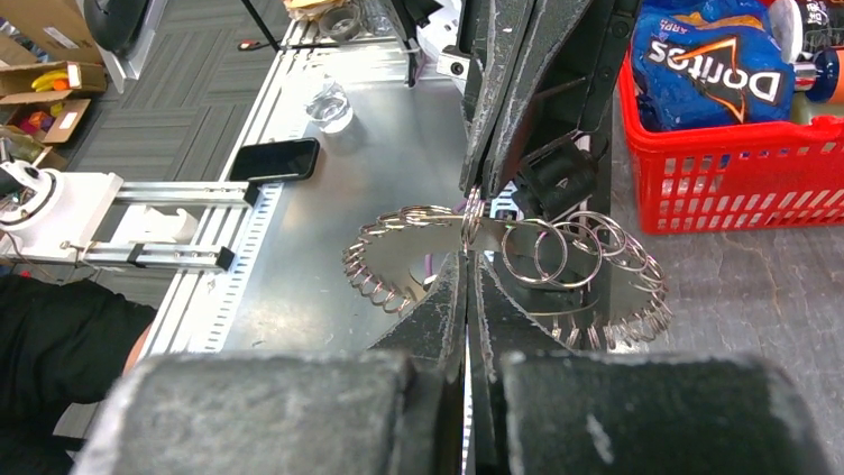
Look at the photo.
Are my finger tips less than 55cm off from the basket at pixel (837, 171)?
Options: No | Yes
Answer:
Yes
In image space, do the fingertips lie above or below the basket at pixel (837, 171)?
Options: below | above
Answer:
below
